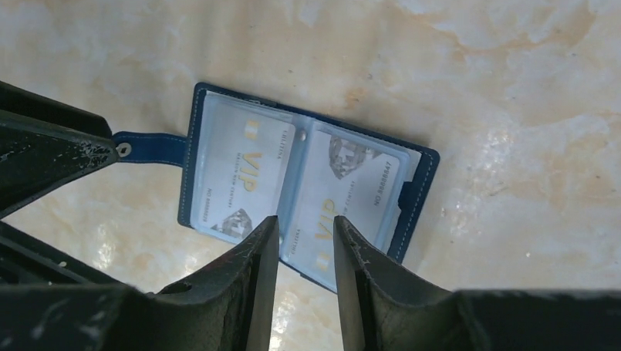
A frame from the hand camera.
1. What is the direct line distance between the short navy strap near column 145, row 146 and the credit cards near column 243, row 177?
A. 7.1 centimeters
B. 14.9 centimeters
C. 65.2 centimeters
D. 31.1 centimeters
A.
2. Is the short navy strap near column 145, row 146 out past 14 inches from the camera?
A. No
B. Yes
A.
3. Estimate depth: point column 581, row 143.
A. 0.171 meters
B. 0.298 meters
A.
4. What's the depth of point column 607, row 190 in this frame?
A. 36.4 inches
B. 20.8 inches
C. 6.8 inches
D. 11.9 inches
C.
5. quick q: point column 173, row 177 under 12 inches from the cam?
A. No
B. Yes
B.
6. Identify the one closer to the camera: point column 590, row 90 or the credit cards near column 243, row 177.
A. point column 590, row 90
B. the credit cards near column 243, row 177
A.
